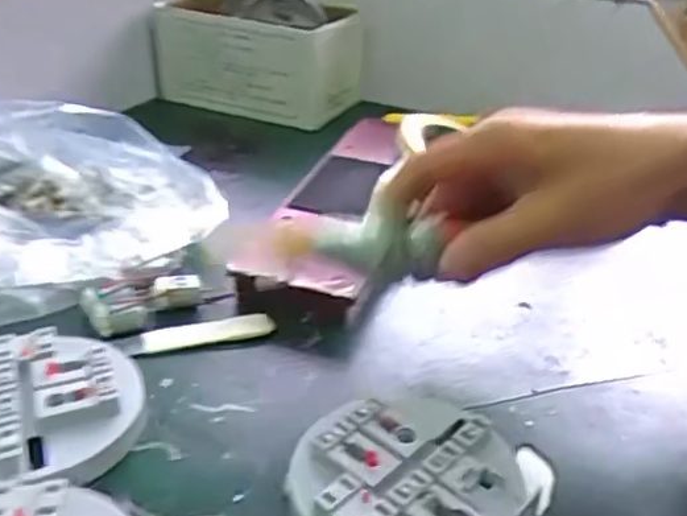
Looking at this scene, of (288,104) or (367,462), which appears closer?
(367,462)

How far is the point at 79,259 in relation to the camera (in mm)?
455

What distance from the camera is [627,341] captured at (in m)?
0.44

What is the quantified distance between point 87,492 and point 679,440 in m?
0.29

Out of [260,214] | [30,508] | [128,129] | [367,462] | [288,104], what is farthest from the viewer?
[288,104]

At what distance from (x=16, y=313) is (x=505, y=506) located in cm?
30.0

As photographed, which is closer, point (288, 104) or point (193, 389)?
point (193, 389)

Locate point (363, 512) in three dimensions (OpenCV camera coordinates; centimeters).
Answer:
(0.8, 10.4, 29.8)

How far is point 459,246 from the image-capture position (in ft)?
1.23

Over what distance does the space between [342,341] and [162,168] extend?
20.6 centimetres

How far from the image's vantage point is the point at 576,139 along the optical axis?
35.4cm

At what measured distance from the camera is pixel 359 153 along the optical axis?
2.077ft

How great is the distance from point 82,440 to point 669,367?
1.054 ft

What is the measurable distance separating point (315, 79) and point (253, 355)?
369 mm

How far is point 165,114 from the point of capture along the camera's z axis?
769 millimetres

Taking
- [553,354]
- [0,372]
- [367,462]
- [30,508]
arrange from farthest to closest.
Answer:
[553,354] → [0,372] → [367,462] → [30,508]

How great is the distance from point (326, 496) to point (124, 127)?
34.5cm

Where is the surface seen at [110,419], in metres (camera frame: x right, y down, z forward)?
(-0.111, 0.076, 0.347)

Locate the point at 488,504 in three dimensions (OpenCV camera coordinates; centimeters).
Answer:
(6.1, 10.4, 30.9)

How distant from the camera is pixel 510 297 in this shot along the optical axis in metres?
0.48

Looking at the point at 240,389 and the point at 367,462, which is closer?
the point at 367,462

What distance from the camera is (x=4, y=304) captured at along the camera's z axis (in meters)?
0.43

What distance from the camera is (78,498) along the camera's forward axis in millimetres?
301
